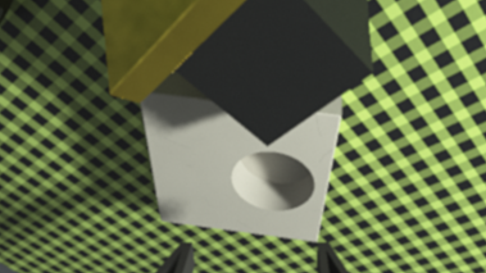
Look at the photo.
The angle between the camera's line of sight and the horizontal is 49°.
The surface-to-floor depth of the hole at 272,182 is 2cm.
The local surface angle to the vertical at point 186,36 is 60°.
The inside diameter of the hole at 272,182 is 4cm.
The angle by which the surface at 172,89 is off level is 88°.
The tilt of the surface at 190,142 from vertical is 90°.
